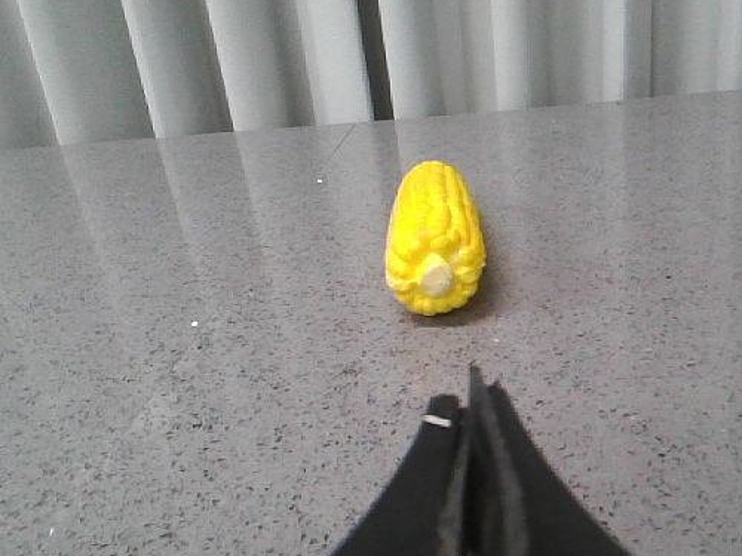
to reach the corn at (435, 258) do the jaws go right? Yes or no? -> no
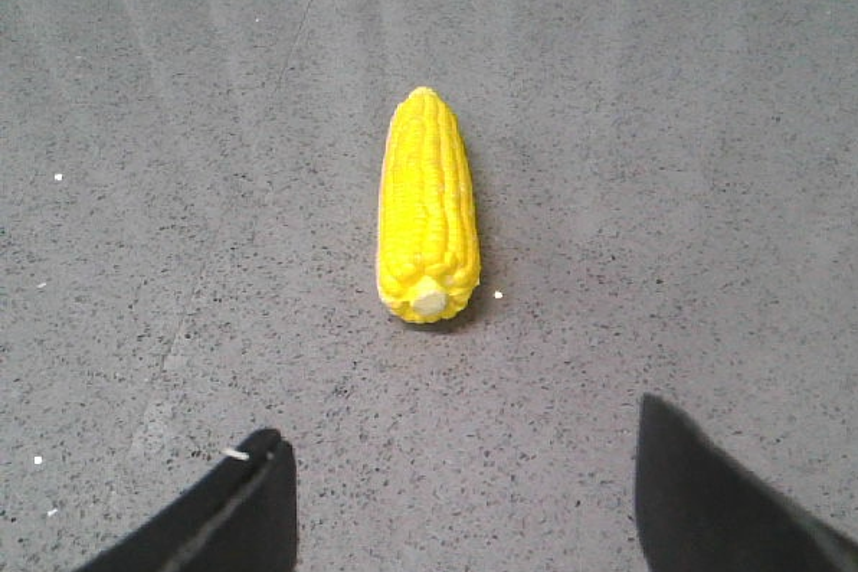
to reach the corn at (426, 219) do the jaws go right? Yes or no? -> no
